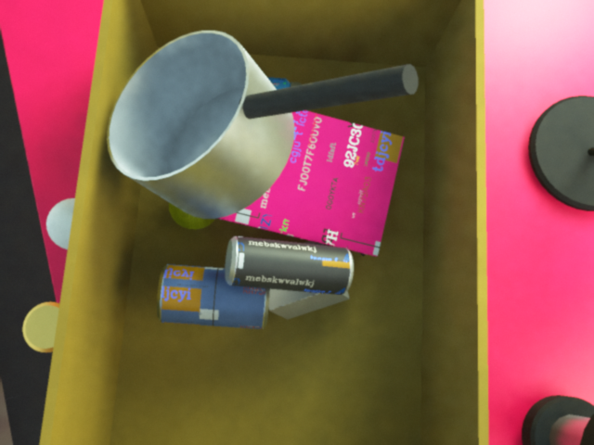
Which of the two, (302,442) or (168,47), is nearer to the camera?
(168,47)

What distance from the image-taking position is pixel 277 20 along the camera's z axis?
2.531 ft

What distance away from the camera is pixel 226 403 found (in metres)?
0.755

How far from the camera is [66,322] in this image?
0.558 metres

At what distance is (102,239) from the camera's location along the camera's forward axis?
2.138 feet

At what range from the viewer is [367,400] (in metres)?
0.763

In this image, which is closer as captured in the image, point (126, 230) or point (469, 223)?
point (469, 223)

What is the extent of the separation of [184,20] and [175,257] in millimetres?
307

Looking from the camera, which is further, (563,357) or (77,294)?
(563,357)

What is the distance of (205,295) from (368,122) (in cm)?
34.7

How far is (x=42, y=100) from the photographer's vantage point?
83.6 centimetres

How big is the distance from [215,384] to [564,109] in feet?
1.975

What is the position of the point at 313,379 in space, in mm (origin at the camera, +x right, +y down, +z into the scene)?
(21, 199, 766)

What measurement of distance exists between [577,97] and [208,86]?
1.707 feet

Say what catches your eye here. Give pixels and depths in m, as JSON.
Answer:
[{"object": "pot", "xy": [201, 107], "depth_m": 0.709}]

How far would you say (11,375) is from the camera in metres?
1.387

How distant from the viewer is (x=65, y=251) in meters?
0.791

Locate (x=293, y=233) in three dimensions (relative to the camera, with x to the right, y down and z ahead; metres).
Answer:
(-0.004, 0.012, 0.707)
